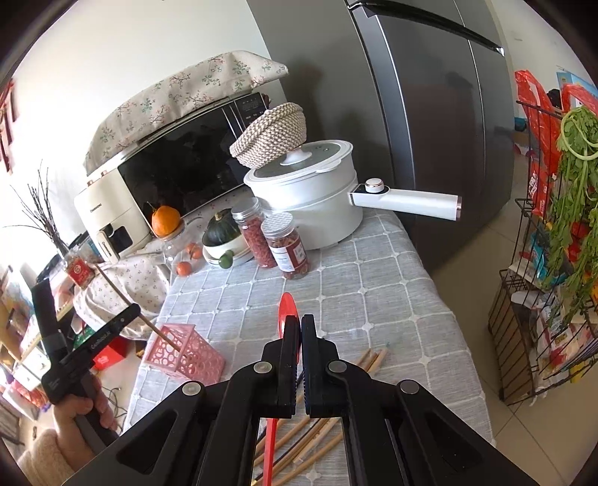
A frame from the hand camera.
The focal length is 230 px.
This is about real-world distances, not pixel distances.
### Find the distance between the spot at pixel (471, 210) and the spot at pixel (453, 163). Reply in plain English.
That's roughly 25.0 centimetres.

### what depth is the spot at pixel (382, 250) at
Reply in plain English.
Approximately 42.3 centimetres.

### Depth-wise, which is further back, the spot at pixel (191, 79) or the spot at pixel (453, 384)? Reply in plain English.
It would be the spot at pixel (191, 79).

### From the camera's point of view, is the spot at pixel (125, 395) more than 30 centimetres away? (Y/N)
Y

### Tell me if the spot at pixel (453, 163) is beyond 26 centimetres from the camera. (Y/N)
Y

### Are the camera and the spot at pixel (133, 172) less than 100 centimetres apart? (Y/N)
Y

### Tell me the distance between the spot at pixel (133, 172) and the spot at pixel (125, 395). Reply in plain English.
Estimated: 90.6 centimetres.

